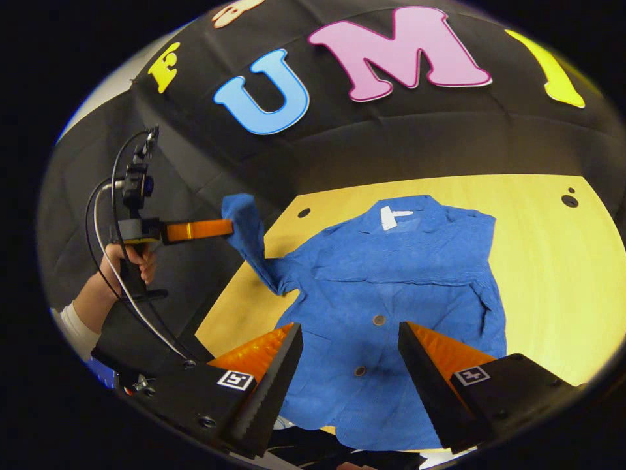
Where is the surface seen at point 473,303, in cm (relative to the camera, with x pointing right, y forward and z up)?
(25.1, 24.3, -12.4)

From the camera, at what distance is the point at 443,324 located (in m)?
0.247

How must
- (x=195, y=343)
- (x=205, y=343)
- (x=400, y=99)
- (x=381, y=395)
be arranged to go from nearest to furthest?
(x=381, y=395)
(x=400, y=99)
(x=205, y=343)
(x=195, y=343)

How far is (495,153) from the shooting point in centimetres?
36.6

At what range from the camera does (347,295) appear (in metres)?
0.398

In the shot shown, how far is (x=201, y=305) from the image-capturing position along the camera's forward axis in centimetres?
96.7

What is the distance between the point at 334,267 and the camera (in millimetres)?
489

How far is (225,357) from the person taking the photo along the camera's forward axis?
3.51 inches

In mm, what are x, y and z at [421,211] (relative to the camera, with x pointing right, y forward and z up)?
(271, 472, 68)

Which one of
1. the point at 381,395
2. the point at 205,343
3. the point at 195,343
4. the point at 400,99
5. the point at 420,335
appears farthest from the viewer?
the point at 195,343

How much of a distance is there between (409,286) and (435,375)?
305 millimetres

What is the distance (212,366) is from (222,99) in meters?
0.832

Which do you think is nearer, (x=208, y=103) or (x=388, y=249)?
(x=388, y=249)

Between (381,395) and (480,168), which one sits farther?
(480,168)

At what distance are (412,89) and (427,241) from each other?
0.424 m

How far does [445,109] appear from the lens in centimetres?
34.9

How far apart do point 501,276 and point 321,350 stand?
36.2 cm

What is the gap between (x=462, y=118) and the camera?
34.1 cm

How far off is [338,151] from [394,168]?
0.194 meters

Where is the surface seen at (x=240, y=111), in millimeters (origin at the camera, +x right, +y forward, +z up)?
(-275, 585, 489)

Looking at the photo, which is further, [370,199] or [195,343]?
[195,343]

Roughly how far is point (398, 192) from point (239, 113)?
0.637 m

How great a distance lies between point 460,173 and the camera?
0.493 metres
